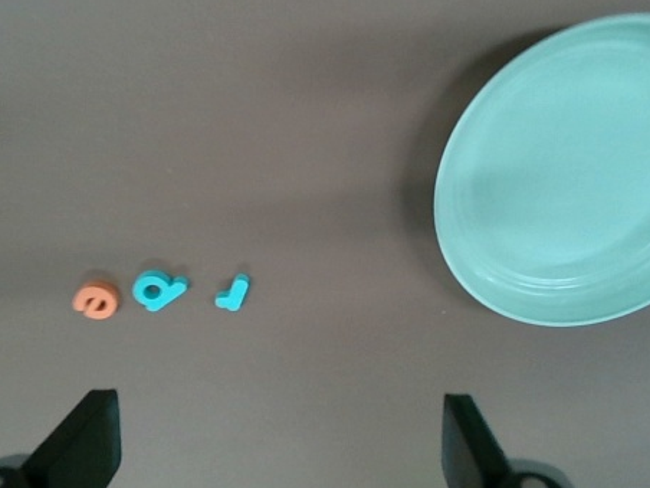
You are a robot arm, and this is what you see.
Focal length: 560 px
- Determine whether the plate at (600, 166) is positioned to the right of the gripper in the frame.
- yes
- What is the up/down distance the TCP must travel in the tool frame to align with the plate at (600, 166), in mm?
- up: 62 millimetres
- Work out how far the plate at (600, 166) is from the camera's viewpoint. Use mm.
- 346 millimetres
